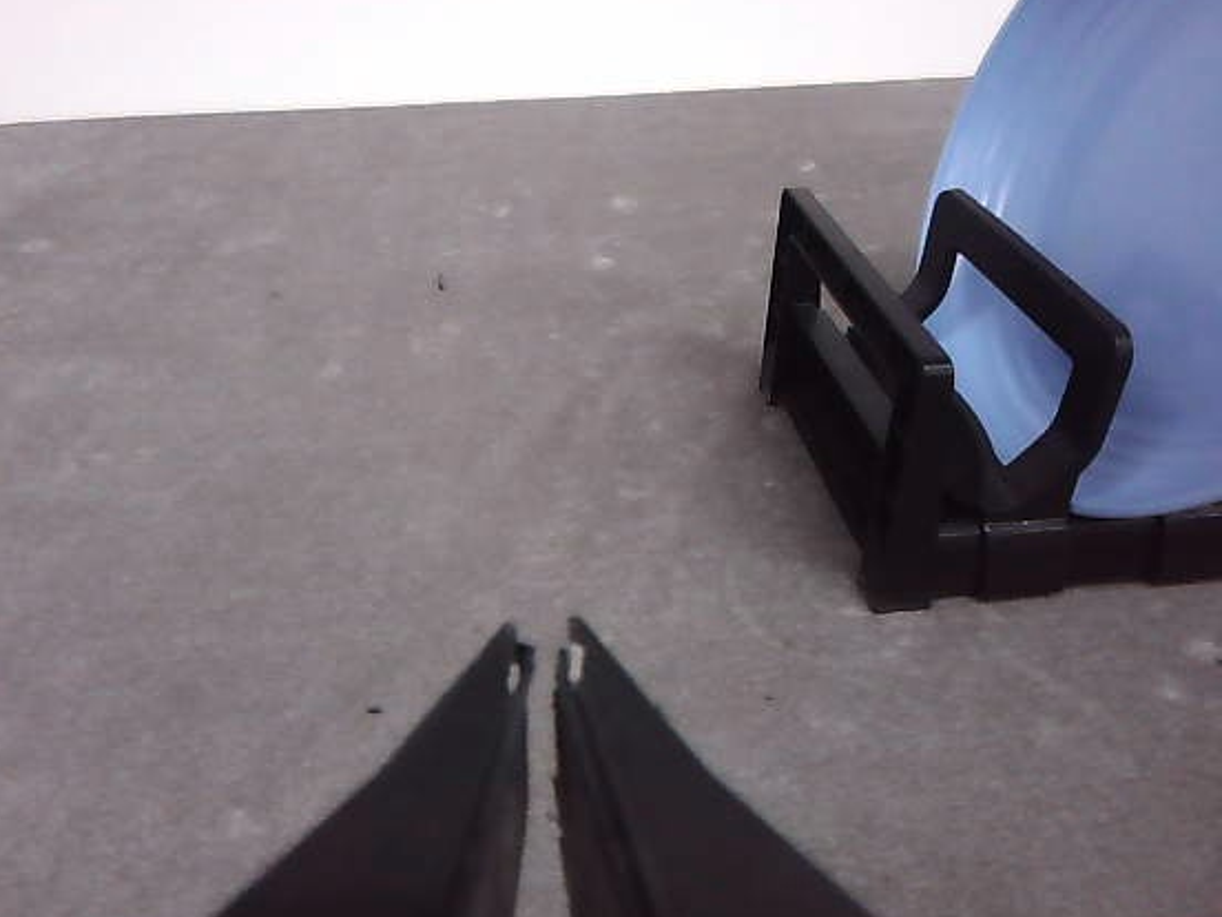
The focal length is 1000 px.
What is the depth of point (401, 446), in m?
0.358
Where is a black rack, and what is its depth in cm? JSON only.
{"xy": [948, 521], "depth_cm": 27.8}
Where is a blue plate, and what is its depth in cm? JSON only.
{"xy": [1085, 134], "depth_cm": 33.9}
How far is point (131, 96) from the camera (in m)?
0.689
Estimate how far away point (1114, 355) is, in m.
0.252
